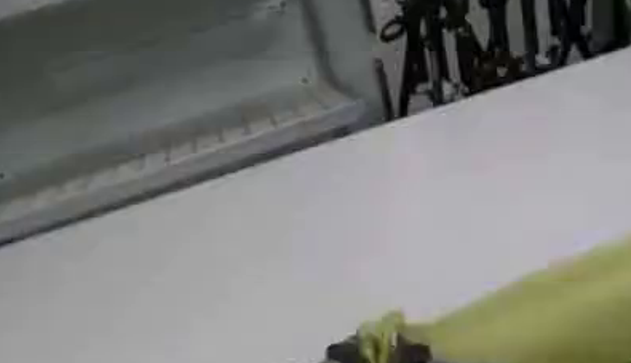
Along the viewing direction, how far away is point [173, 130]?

134 cm

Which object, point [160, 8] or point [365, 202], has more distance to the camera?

point [160, 8]

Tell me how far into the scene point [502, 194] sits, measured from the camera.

41 cm

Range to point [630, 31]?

135 cm

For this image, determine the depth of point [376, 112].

105 cm

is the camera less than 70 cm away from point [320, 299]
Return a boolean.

true

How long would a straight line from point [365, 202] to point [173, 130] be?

97 cm

